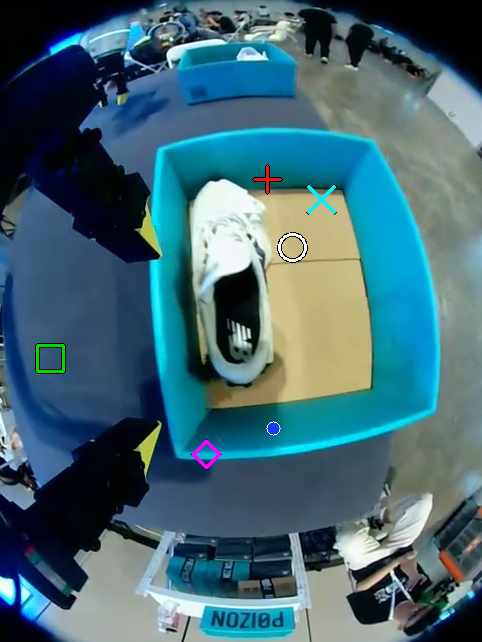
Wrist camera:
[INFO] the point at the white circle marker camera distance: 32.9 centimeters
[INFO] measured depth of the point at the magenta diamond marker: 18.3 centimeters
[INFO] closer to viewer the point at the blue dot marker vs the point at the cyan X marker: The point at the blue dot marker
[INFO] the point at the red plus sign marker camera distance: 31.2 centimeters
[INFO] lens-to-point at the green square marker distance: 34.6 centimeters
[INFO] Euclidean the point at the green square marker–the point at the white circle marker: 53.2 centimeters
